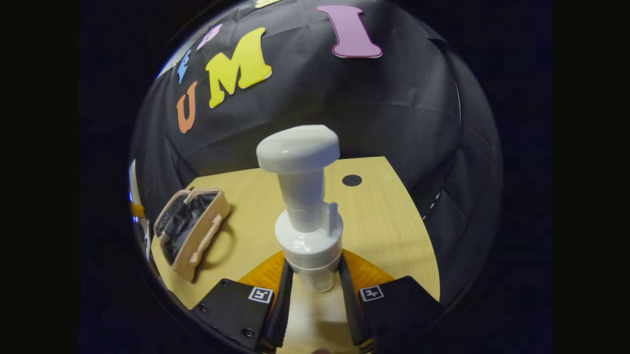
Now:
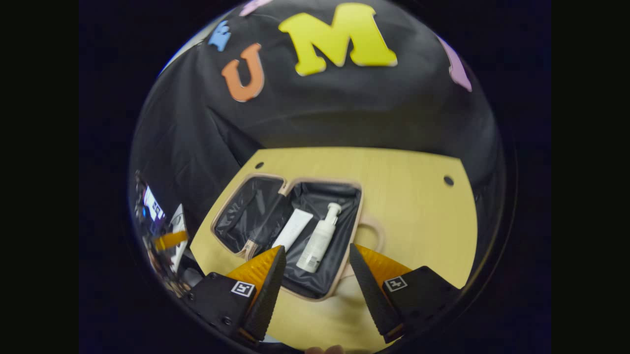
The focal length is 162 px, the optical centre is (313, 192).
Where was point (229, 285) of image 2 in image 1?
on the gripper
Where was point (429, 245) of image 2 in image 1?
hidden
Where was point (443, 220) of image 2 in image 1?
hidden
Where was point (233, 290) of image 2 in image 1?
on the gripper
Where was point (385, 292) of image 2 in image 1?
on the gripper
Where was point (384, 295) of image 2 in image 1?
on the gripper
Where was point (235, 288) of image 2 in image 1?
on the gripper
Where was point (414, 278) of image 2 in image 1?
on the gripper
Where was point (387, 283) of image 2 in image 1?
on the gripper
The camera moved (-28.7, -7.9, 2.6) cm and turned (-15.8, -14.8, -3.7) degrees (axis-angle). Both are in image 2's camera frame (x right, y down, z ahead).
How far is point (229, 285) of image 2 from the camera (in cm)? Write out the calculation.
In image 1: it moves with the camera, so can't triangulate
Depth by eye ≈ 6.7 cm
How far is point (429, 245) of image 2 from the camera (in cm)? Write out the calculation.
In image 1: hidden, so can't triangulate
Depth by eye ≈ 30.6 cm
